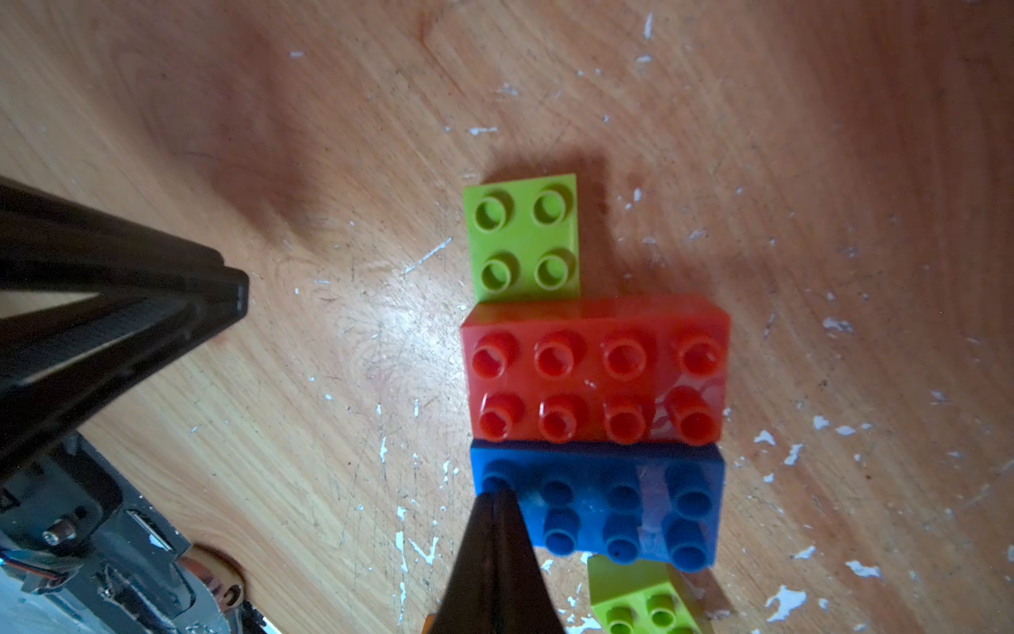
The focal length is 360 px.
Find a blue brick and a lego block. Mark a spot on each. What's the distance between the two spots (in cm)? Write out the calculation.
Blue brick: at (628, 503), depth ≈ 9.0 cm
Lego block: at (600, 371), depth ≈ 8.8 cm
Difference in the image plane ≈ 3.3 cm
Depth difference = 9.0 − 8.8 = 0.2 cm
Distance = √(difference in the image plane² + depth difference²) = √(3.3² + 0.2²) = 3.3 cm
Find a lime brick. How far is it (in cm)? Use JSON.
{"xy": [642, 599], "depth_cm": 12.9}
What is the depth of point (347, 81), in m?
0.12
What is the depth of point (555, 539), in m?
0.10
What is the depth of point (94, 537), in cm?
21.0
